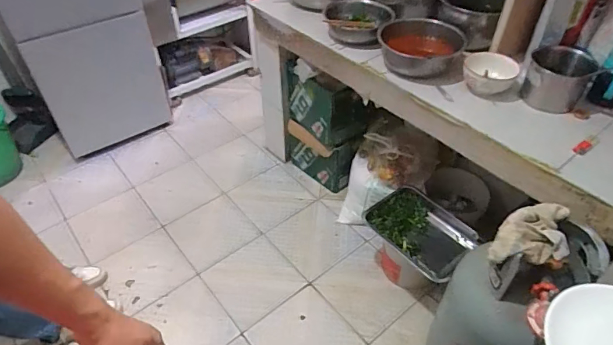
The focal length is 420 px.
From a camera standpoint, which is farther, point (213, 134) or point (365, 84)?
point (213, 134)

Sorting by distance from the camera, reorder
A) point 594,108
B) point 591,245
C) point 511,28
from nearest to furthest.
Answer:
point 591,245 < point 594,108 < point 511,28

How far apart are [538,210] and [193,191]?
57.36 inches

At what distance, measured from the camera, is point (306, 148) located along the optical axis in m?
1.874

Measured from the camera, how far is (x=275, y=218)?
179.1 centimetres

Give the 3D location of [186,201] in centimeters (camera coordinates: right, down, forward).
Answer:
(-54.4, 13.3, 189.5)

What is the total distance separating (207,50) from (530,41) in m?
1.781

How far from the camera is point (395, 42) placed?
122.8cm

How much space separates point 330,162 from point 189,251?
2.266ft

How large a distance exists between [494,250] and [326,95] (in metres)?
0.853

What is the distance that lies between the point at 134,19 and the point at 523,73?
6.008 ft

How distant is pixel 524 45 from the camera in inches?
47.38

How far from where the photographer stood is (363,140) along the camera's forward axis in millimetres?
1636

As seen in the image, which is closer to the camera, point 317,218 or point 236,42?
point 317,218

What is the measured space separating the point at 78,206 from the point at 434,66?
1.632m

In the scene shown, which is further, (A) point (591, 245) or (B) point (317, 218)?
(B) point (317, 218)

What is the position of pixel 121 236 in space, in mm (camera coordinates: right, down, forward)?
(-788, 272, 1786)

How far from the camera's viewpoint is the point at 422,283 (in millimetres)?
1512

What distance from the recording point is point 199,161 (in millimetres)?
2098

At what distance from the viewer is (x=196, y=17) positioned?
2.149m

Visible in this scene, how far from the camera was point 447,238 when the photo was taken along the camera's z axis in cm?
141.3

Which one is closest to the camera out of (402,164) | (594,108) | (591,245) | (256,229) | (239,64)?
(591,245)

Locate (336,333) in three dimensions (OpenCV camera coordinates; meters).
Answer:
(0.102, 0.548, 1.427)
